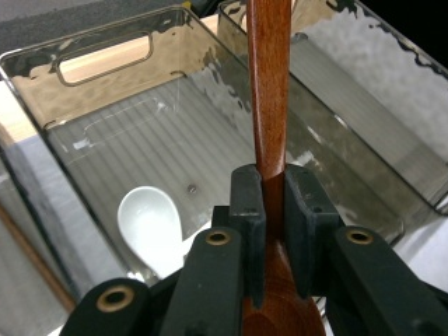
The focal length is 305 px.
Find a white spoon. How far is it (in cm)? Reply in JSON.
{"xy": [152, 224], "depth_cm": 22.4}
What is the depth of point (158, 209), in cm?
22.9
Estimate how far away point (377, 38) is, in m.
0.33
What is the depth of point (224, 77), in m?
0.29
